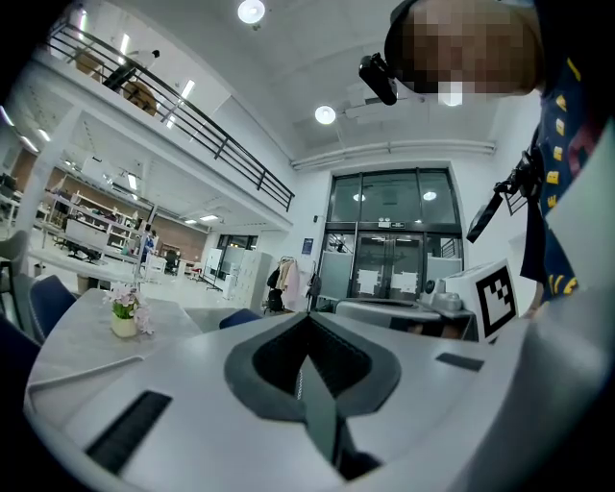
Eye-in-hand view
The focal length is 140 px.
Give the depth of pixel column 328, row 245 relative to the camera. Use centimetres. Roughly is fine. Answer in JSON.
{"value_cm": 386}

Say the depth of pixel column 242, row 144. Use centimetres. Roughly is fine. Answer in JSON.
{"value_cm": 292}

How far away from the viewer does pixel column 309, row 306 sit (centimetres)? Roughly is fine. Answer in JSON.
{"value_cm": 322}

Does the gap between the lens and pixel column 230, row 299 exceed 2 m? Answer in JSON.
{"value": true}

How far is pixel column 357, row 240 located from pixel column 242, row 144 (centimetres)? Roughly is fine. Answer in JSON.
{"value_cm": 371}

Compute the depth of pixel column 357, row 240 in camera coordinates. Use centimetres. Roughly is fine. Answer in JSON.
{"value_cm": 357}

